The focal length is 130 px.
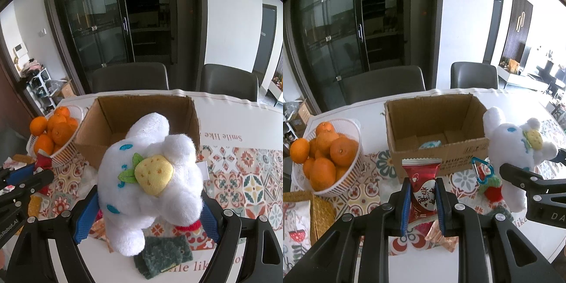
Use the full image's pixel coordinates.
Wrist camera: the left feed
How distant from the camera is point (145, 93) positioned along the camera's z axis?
0.566 metres

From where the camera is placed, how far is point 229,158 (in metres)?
0.334

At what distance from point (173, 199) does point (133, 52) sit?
1.534 m

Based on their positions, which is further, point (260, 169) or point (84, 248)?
point (260, 169)

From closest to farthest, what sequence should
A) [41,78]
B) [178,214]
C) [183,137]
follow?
[178,214] → [183,137] → [41,78]

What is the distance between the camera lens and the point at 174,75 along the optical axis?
4.911 feet

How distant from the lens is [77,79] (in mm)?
1480

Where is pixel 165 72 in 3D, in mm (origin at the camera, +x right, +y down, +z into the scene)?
(100, -307, 528)

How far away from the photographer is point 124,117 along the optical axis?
358 millimetres

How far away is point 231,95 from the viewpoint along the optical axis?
55.2 centimetres

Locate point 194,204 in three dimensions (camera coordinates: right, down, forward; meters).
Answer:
(0.029, 0.034, 0.064)

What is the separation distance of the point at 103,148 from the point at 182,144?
0.560 feet

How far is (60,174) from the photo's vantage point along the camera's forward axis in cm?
37.3

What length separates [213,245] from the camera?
8.11 inches

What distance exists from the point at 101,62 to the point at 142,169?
1.650 meters

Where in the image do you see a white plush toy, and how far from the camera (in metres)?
(151, 180), 0.079 metres

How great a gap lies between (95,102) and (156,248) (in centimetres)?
36.0

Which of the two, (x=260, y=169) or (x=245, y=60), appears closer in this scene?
(x=260, y=169)
